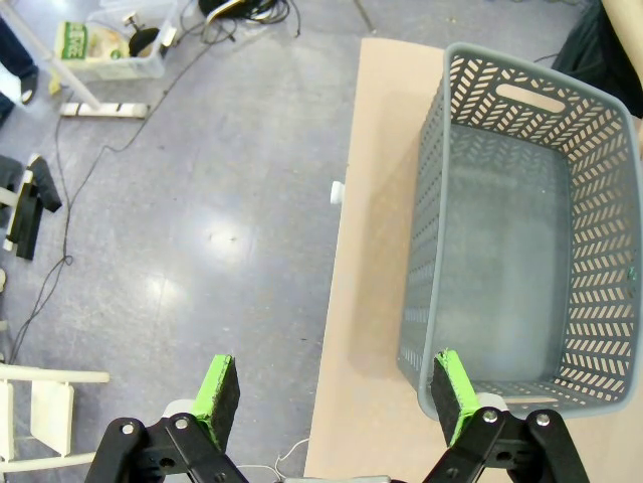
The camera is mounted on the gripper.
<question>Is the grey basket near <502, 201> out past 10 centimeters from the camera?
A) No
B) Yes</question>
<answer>B) Yes</answer>
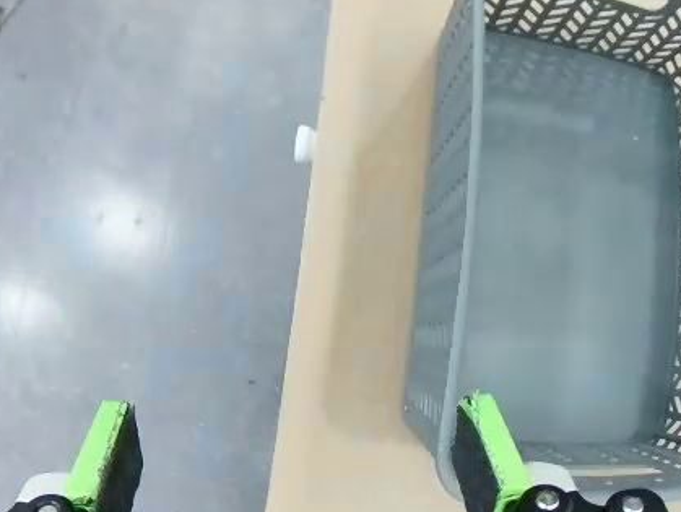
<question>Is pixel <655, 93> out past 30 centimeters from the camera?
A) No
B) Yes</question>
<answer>B) Yes</answer>
